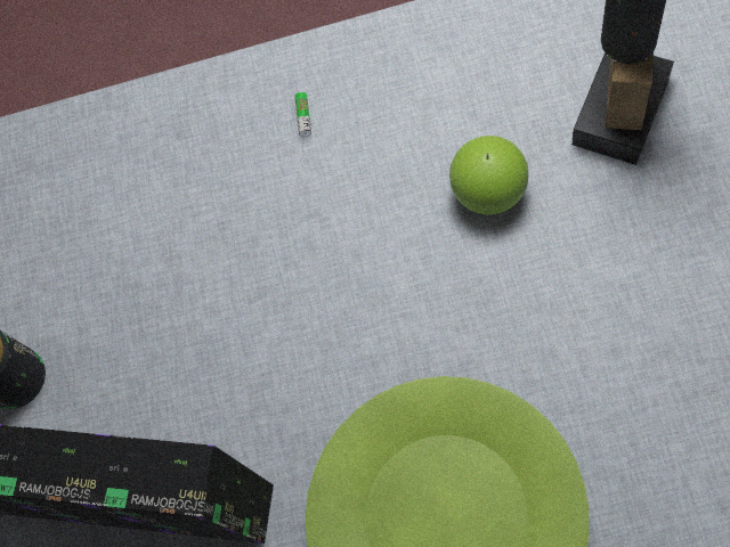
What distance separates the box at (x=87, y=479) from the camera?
81.4cm
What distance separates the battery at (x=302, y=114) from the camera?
112.7cm
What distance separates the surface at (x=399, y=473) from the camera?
98.3cm
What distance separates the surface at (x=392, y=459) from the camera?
98.9cm
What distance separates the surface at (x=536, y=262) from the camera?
104.2cm
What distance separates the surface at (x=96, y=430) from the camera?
104.9cm
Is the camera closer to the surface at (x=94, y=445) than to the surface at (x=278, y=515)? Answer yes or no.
Yes
